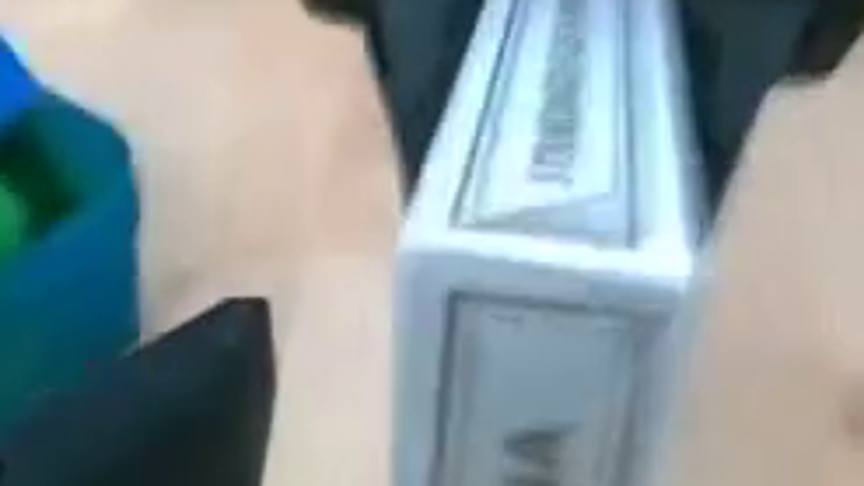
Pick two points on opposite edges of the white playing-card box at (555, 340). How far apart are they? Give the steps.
True size ≈ 1.9 cm
Opposite edges: (396, 326), (674, 351)
Size in the image = sqrt((674 - 396)^2 + (351 - 326)^2) = 279 px
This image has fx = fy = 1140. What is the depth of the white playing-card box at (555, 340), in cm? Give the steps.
Depth = focal length * true size / size in the image = 1140 * 1.9 / 279 = 7.8 cm
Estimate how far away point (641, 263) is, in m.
0.07
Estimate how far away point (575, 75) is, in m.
0.10
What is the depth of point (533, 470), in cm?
8.0
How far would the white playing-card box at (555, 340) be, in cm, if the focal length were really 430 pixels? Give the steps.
Depth = focal length * true size / size in the image = 430 * 1.9 / 279 = 2.9 cm
